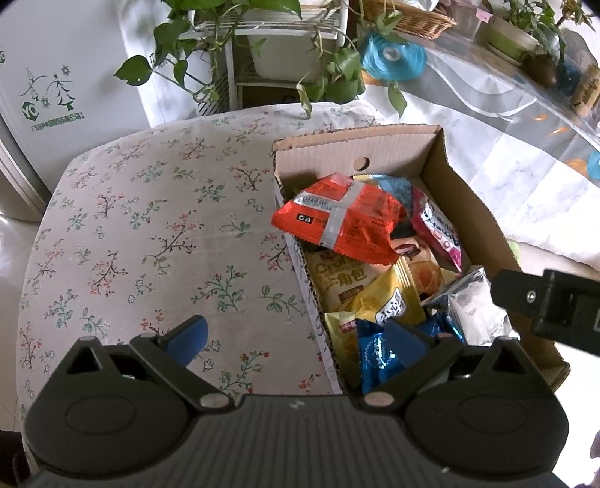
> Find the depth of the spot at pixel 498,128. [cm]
39.7
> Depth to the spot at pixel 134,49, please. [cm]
27.6
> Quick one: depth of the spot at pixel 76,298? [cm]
23.6
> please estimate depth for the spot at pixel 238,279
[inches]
10.3
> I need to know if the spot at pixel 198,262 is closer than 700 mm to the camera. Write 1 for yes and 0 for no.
1
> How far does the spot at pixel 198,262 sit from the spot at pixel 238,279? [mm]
47
